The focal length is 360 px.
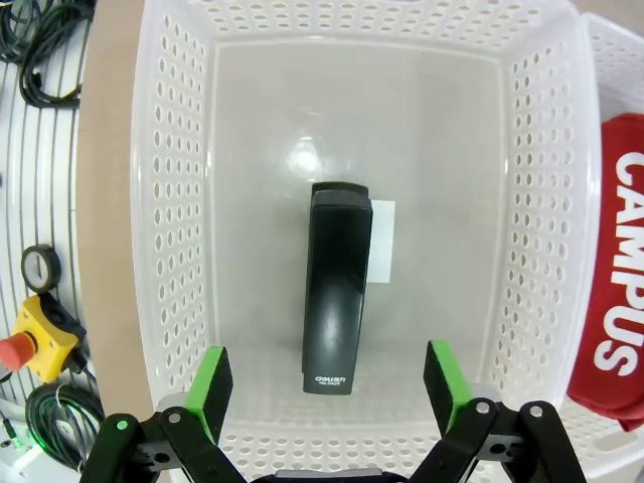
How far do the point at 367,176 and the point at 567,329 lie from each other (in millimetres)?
142

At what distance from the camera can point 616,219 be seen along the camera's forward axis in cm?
18.9

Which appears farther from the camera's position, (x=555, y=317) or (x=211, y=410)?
(x=555, y=317)

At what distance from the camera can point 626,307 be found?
18.1cm

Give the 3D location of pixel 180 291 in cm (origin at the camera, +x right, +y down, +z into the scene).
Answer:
(-7.5, 2.2, 18.4)

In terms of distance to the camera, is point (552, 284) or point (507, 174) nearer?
point (552, 284)

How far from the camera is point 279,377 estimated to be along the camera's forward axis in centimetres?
23.4

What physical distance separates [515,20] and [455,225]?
13.0cm

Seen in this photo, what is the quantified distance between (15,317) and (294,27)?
49.4 centimetres

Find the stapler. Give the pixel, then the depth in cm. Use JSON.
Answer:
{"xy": [336, 286], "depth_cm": 17.3}

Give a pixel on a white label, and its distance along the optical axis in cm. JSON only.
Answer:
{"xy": [382, 242], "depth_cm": 21.9}

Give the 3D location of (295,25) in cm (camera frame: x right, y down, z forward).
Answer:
(-1.6, -12.8, 18.2)

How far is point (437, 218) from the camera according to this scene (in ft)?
0.71

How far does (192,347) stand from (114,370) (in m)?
0.10

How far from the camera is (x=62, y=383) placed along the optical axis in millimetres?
378

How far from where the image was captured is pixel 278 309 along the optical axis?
8.92 inches

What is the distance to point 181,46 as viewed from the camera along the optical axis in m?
0.16

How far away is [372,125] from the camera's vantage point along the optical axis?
20.7cm

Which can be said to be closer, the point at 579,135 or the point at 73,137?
the point at 579,135
